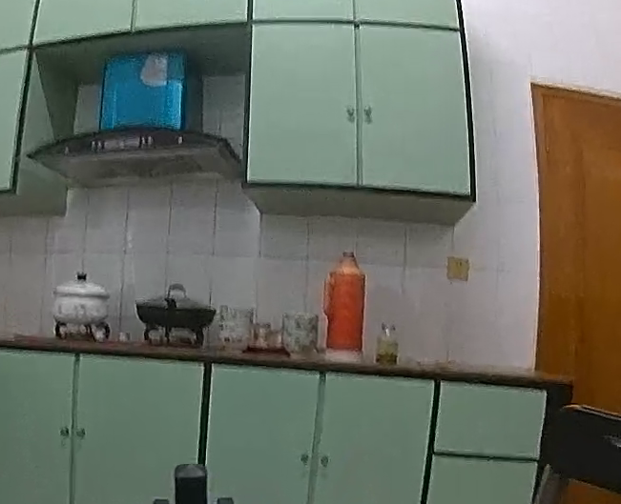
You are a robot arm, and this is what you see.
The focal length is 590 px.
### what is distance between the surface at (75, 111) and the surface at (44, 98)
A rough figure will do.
About 0.3 meters.

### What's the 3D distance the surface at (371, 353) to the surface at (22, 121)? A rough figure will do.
roughly 1.6 meters

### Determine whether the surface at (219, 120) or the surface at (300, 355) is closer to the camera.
The closer one is the surface at (300, 355).

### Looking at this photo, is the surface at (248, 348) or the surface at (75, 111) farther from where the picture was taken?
The farther one is the surface at (75, 111).

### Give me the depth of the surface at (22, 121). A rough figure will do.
Around 2.1 meters.

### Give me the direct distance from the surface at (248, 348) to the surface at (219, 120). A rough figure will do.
1.1 meters or so.

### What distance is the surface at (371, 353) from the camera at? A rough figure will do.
Its depth is about 2.0 meters.

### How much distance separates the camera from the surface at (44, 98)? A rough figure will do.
The surface at (44, 98) sits about 2.3 meters away.

